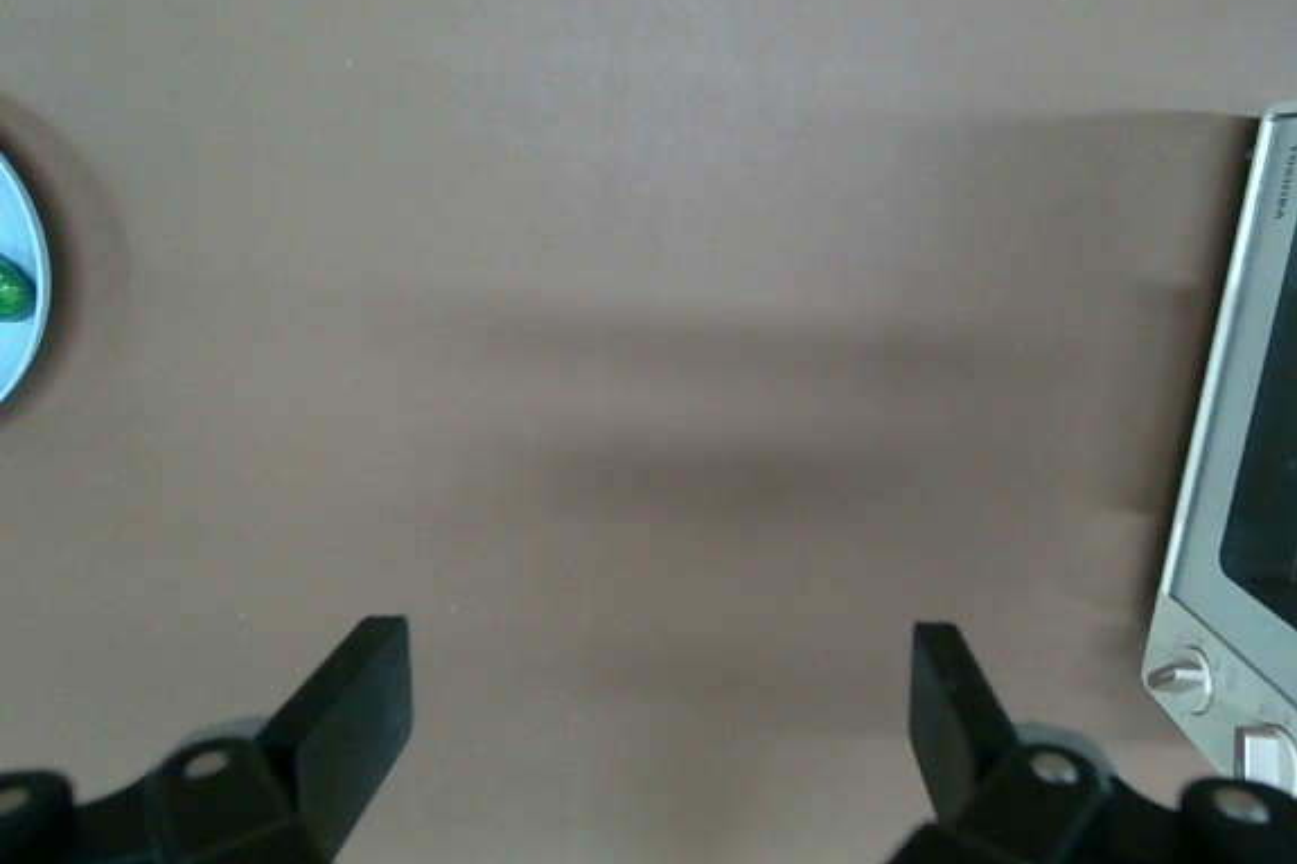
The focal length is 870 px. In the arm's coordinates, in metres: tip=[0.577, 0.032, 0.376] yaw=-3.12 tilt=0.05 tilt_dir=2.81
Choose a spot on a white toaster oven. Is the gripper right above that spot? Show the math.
White toaster oven: at (1295, 639)
Where the gripper would land: (692, 324)
Error right in the image ≈ 0.293 m
Error up in the image ≈ -0.144 m
Image right, in the arm's axes = (cos(yaw), sin(yaw)) = (cos(-3.12), sin(-3.12)) = (-1.000, -0.022)
Image up, in the arm's axes = (-sin(yaw), cos(yaw)) = (0.022, -1.000)
Move = error right · image right + error up · image up = 0.293 · (-1.000, -0.022) + (-0.144) · (0.022, -1.000) = (-0.296, 0.138) m
New position = tip + move = (0.577, 0.032) + (-0.296, 0.138) = (0.281, 0.170) m
Length of the move = √((-0.296)² + 0.138²) = 0.327 m
Lined up (within 0.02 m)? 0.327 ≥ 0.02, so no
